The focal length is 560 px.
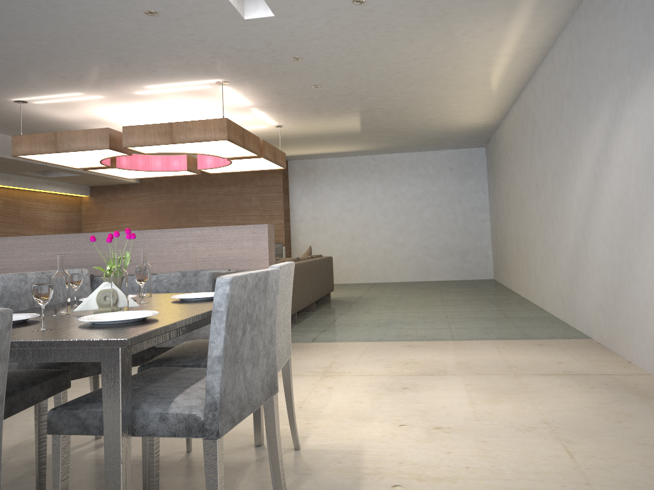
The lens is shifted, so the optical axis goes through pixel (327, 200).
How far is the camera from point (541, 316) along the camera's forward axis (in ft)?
18.3

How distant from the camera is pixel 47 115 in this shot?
6829 mm

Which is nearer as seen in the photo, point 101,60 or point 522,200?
point 101,60

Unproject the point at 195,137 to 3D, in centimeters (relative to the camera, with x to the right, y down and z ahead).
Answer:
(-133, -64, 571)

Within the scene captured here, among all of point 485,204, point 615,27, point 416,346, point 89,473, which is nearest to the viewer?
point 89,473

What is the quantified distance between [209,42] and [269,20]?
67cm

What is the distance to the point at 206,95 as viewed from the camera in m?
6.22

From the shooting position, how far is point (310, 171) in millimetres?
11325

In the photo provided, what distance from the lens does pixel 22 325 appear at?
1592 mm

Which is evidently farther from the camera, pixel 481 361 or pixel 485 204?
pixel 485 204

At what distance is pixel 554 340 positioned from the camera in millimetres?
4347

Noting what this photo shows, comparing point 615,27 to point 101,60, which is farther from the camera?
point 101,60

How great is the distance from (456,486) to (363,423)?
74 centimetres

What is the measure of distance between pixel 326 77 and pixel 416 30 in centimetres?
140

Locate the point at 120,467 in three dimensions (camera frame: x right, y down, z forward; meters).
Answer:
(-0.47, 0.61, 1.28)

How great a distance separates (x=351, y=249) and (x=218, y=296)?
9.77 m

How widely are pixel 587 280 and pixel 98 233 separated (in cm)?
417

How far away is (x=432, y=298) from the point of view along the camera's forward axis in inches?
301

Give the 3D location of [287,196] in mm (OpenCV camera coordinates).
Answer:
(-791, -88, 11183)

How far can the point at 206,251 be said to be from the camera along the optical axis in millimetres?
4909

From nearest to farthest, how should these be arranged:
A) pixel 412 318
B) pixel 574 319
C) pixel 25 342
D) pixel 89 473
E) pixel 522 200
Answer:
pixel 25 342
pixel 89 473
pixel 574 319
pixel 412 318
pixel 522 200

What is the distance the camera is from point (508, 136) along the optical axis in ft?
26.0

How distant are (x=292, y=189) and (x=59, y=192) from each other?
4403 millimetres
